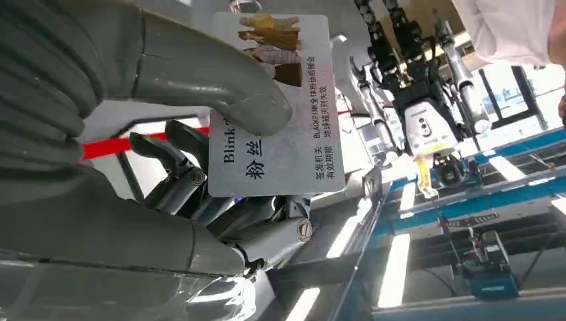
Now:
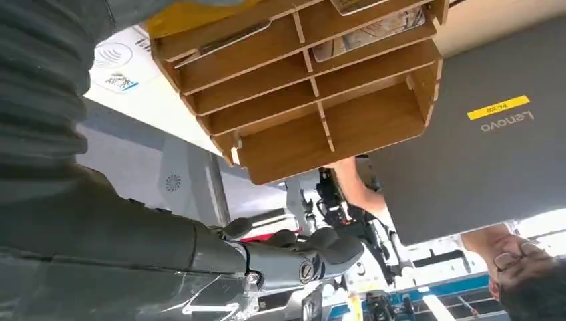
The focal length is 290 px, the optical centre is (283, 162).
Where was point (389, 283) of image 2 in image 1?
[459, 140]
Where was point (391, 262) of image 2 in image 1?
[461, 119]
